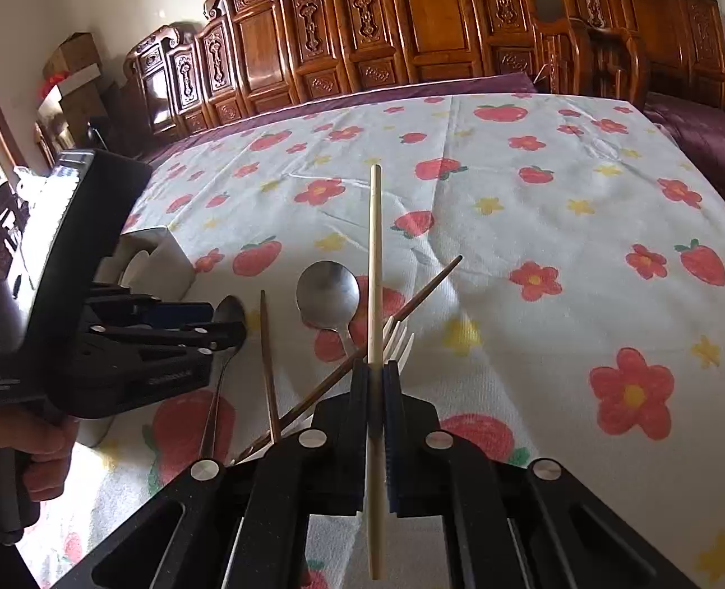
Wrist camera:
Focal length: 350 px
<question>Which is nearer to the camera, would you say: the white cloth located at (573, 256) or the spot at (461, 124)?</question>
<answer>the white cloth located at (573, 256)</answer>
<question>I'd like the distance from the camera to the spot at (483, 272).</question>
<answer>22.1 centimeters</answer>
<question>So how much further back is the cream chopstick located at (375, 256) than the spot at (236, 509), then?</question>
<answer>8.4 centimeters</answer>
